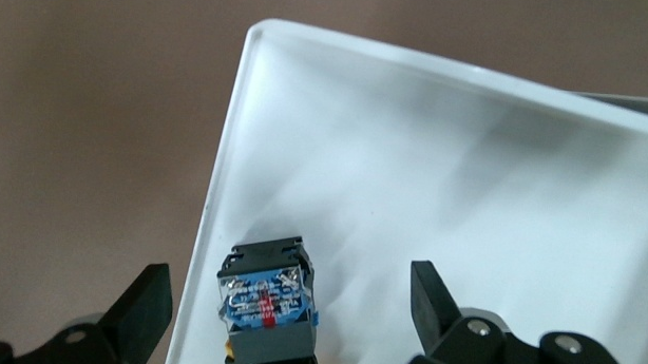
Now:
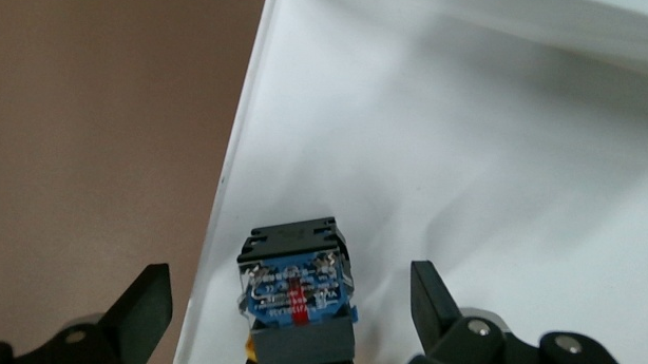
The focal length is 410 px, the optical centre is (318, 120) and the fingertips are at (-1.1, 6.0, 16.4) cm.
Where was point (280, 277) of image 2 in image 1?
[252, 289]
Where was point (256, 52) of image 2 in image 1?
[234, 100]
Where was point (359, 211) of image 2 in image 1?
[322, 232]
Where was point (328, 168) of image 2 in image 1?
[296, 196]
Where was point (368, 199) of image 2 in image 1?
[330, 222]
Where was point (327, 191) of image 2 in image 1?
[296, 216]
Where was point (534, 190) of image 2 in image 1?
[472, 213]
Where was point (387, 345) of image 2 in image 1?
[348, 343]
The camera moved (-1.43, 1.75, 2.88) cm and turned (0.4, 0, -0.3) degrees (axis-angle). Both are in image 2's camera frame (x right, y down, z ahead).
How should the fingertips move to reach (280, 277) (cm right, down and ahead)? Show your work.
Same point in image 1: (252, 289)
Lens distortion: small
Without the rotation = (252, 289) rotated by (-0.4, 0, 0.3) degrees = (251, 292)
Shift in x = 251 − 280 = -29 px
Pixels from centre = 251 − 318 = -67 px
Depth = (focal length × move right − pixels from centre × move ahead) / shift = (410 × (-1.43) − (-67) × 2.88) / (-29) = (-586.3 − (-192.96)) / (-29) = -393.34 / (-29) = 13.6 cm
Right of the camera = (x − centre x) × depth / focal length = (280 − 318) × 13.6 / 410 = -1.3 cm
Down from the camera = (y − centre y) × depth / focal length = (277 − 120) × 13.6 / 410 = 5.2 cm
Offset = (right, down, depth) − fingertips = (-1.3, 5.2, 13.6) − (-1.1, 6.0, 16.4) = (-0.2, -0.8, -2.8) cm
Between the fingers? maybe
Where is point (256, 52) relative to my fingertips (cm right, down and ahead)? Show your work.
Same point in image 1: (234, 100)
Lens distortion: small
Without the rotation = (234, 100) rotated by (-0.4, 0, 0.3) degrees = (234, 102)
Shift in y = 102 − 52 = 50 px
Pixels from centre = 102 − 120 = -18 px
Depth = (focal length × move down − pixels from centre × move ahead) / shift = (410 × 1.75 − (-18) × 2.88) / 50 = (717.5 − (-51.84)) / 50 = 769.34 / 50 = 15.4 cm
Right of the camera = (x − centre x) × depth / focal length = (256 − 318) × 15.4 / 410 = -2.3 cm
Down from the camera = (y − centre y) × depth / focal length = (52 − 120) × 15.4 / 410 = -2.6 cm
Offset = (right, down, depth) − fingertips = (-2.3, -2.6, 15.4) − (-1.1, 6.0, 16.4) = (-1.2, -8.6, -1.0) cm
Between the fingers? no
